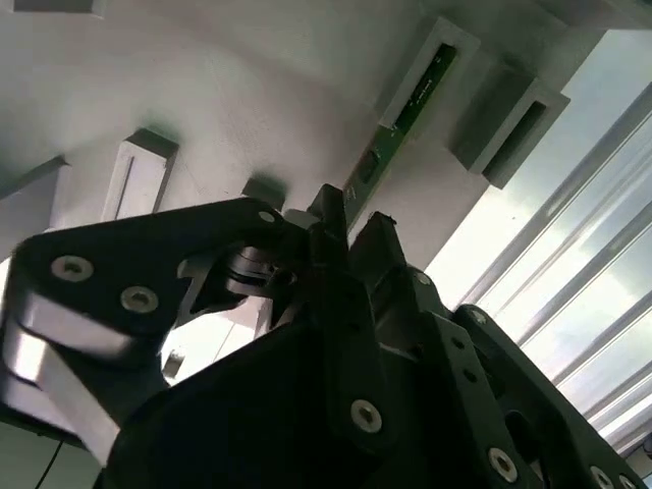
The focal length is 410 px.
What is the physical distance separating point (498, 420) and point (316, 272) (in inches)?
1.92

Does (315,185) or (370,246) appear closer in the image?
(370,246)

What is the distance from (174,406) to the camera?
0.06 m

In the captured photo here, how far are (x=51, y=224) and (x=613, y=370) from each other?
30.1cm

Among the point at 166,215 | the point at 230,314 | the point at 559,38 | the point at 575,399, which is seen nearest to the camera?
the point at 166,215

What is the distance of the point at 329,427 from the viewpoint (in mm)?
60

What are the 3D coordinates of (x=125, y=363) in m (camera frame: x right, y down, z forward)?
(-0.033, 0.021, 0.067)

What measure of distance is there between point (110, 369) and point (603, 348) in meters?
0.24

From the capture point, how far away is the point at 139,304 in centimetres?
7.1

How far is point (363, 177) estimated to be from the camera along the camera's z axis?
6.01 inches

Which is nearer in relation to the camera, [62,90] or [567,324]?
[62,90]

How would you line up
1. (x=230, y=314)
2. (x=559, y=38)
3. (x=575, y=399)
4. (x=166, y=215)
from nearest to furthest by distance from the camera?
(x=166, y=215) < (x=559, y=38) < (x=230, y=314) < (x=575, y=399)

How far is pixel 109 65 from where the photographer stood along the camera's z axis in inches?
5.70

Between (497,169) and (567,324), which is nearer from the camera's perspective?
(497,169)

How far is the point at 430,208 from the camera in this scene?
0.565 feet

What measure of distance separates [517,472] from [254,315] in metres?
0.15

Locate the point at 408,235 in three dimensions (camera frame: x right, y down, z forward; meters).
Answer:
(0.037, -0.002, 0.179)

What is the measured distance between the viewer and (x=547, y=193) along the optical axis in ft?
0.57

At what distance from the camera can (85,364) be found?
2.60 inches

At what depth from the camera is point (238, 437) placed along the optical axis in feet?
0.20

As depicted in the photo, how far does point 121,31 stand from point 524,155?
0.477 ft

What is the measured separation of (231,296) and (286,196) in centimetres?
6.8

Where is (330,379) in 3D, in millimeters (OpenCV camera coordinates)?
(1, 23, 68)
